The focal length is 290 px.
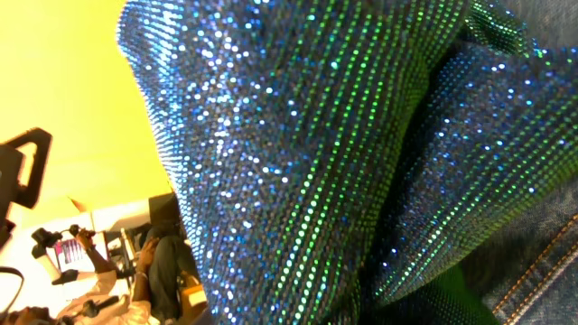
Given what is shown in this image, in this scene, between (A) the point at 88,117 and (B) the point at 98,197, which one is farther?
(B) the point at 98,197

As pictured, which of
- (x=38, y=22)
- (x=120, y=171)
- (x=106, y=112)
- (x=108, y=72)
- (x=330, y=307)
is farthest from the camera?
(x=120, y=171)

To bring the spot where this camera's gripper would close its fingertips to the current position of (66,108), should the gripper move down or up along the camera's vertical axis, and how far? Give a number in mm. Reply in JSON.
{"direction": "up", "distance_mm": 186}

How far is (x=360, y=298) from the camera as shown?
67 mm

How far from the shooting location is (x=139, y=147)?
972mm

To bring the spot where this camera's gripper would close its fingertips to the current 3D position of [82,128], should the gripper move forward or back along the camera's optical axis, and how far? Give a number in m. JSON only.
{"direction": "forward", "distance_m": 0.784}

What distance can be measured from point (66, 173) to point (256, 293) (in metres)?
1.116

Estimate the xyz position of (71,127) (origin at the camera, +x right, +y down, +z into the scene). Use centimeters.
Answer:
(-64.1, -10.0, 86.7)

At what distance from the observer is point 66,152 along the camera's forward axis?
899 mm

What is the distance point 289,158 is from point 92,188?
3.730ft

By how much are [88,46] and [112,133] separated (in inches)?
10.57

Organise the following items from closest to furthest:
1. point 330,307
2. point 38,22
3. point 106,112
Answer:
1. point 330,307
2. point 38,22
3. point 106,112

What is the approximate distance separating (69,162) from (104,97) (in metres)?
0.250

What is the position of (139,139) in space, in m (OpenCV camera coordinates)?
(-0.482, -0.072, 0.959)

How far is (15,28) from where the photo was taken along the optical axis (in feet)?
2.233

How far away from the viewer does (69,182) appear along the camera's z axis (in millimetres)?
948

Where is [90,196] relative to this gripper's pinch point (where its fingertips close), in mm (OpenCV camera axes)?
(-671, 85, 902)

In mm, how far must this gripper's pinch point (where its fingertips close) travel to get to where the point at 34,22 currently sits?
910

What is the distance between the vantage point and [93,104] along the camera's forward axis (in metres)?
0.852

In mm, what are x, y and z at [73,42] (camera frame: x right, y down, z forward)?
(-541, -301, 737)

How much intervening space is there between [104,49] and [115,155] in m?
0.347

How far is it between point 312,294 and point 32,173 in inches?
12.73

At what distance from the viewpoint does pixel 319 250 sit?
6.3 cm

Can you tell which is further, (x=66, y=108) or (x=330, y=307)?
(x=66, y=108)

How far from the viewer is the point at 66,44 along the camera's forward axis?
0.735 m

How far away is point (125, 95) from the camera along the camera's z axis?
868 mm

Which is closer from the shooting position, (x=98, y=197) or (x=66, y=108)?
(x=66, y=108)
